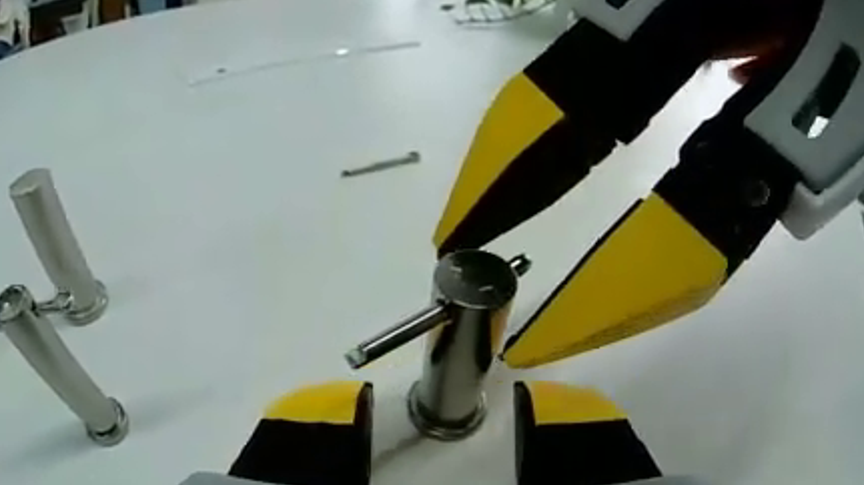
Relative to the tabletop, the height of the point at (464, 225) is 0.07 metres.
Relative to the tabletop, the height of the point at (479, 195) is 0.08 metres.
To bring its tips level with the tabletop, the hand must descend 0.02 metres.
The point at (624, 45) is 0.12 metres above the tabletop.
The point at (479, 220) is 0.07 metres above the tabletop.
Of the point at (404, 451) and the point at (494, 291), the point at (404, 451) is lower.
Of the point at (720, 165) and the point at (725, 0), the point at (720, 165) is lower.
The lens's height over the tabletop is 0.13 metres.
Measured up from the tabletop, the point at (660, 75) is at 0.11 metres.
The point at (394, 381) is 0.00 metres above the tabletop.
